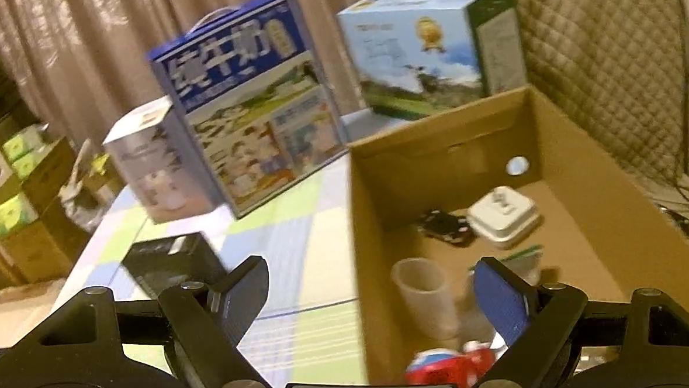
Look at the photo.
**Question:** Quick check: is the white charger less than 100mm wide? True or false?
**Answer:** true

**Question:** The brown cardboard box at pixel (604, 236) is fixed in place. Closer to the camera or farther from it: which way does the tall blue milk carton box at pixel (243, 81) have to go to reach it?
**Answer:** closer

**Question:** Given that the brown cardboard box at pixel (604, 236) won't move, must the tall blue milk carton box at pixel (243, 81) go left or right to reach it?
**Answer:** right

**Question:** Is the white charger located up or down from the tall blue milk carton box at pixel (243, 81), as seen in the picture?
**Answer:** down

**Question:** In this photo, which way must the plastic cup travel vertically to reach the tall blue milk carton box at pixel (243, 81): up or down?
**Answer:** up

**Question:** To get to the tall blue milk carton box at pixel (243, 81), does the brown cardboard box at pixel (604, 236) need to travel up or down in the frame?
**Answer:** up

